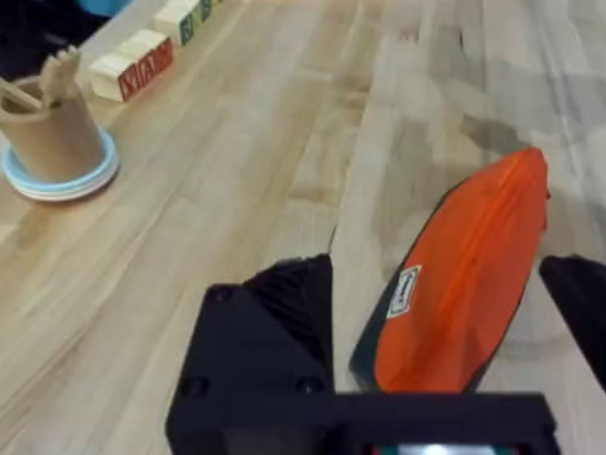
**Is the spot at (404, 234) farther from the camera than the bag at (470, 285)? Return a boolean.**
True

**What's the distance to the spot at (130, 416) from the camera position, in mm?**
Somewhere near 273 mm.

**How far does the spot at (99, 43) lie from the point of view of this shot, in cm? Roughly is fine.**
Close to 52 cm.

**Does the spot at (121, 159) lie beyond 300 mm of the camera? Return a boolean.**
True

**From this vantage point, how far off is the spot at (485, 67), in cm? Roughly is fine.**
I'd say 58 cm.

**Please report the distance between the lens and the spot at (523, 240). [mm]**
That's 296 mm.

